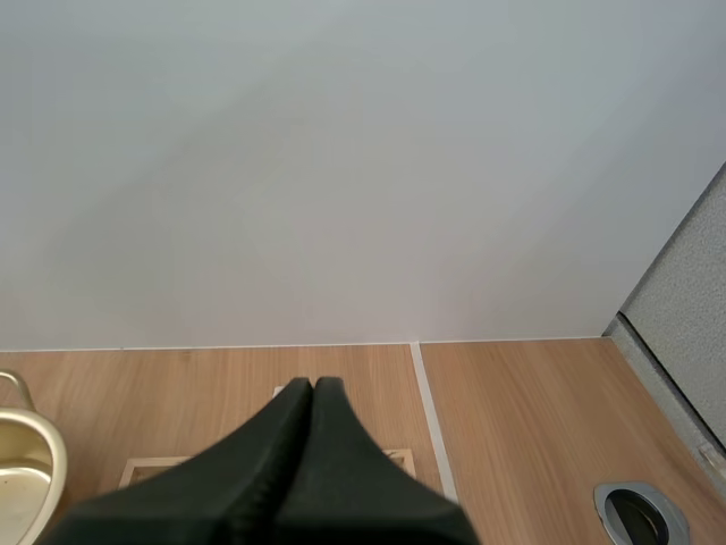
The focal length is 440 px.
(1) Find the distance between the tabletop seen at (523, 420) and the camera. In centimetres, please.
Solution: 47.9
(2) which is deeper the port seen at (639, 513) or the spot at pixel (579, 298)
Solution: spot at pixel (579, 298)
(3) i need the depth for the tray seen at (142, 464)
In centimetres, please.
Solution: 39.3
